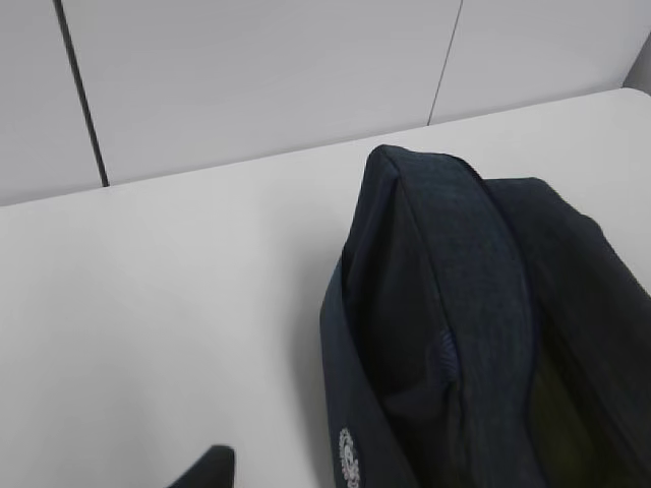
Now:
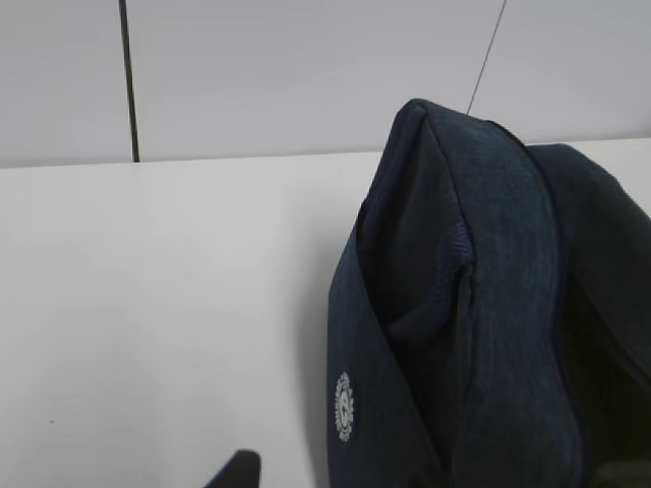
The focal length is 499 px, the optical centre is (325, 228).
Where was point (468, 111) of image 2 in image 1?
[437, 89]
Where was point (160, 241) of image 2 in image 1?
[141, 276]
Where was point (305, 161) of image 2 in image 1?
[277, 160]
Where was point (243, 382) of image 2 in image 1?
[243, 422]
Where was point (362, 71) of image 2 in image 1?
[327, 68]
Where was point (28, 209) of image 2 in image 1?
[1, 258]
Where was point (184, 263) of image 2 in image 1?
[169, 298]
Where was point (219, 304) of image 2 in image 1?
[209, 339]
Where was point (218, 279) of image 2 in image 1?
[205, 311]
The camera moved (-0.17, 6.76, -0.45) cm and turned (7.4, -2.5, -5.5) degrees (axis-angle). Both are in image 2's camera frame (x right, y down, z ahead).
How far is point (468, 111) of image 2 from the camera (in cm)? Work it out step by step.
In image 1: (437, 89)
Lens distortion: small
Without the rotation = (437, 89) rotated by (-7.4, 2.5, 5.5) degrees = (467, 167)
Parallax in y = 167 - 111 = 56 px
Pixels from centre = 167 - 228 = -61 px
Depth = (focal length * move down - pixels from centre * move ahead) / parallax = (499 * 6.76 - (-61) * (-0.45)) / 56 = (3373.24 - 27.45) / 56 = 3345.79 / 56 = 59.7 cm
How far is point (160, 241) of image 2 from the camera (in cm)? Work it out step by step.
In image 1: (141, 276)
Lens distortion: small
Without the rotation = (141, 276) rotated by (-7.4, 2.5, 5.5) degrees = (155, 324)
Parallax in y = 324 - 241 = 83 px
Pixels from centre = 324 - 228 = 96 px
Depth = (focal length * move down - pixels from centre * move ahead) / parallax = (499 * 6.76 - 96 * (-0.45)) / 83 = (3373.24 - (-43.2)) / 83 = 3416.44 / 83 = 41.2 cm
